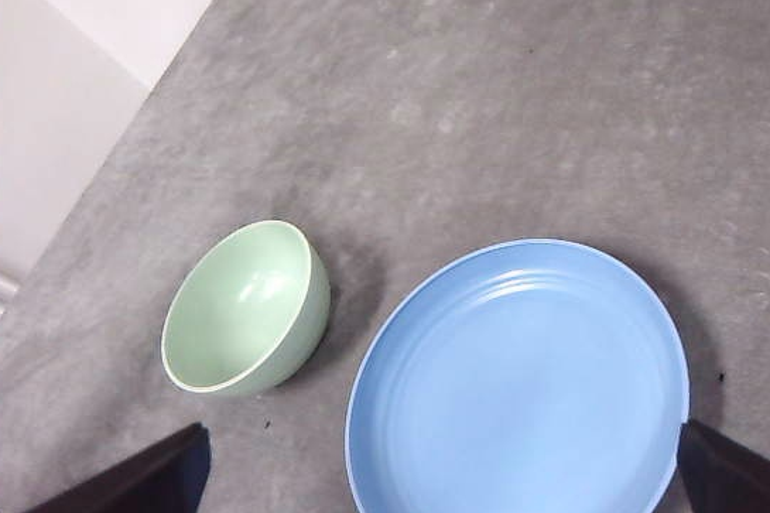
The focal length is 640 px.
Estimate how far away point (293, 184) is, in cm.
58.5
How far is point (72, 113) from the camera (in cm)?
145.0
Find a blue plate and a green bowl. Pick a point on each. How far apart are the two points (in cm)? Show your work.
Blue plate: at (522, 393), depth ≈ 36.2 cm
Green bowl: at (249, 313), depth ≈ 52.4 cm
Gap in the image plane ≈ 20.8 cm
Depth gap = 52.4 - 36.2 = 16.2 cm
Distance = √(gap in the image plane² + depth gap²) = √(20.8² + 16.2²) = 26.4 cm
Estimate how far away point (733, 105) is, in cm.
39.3
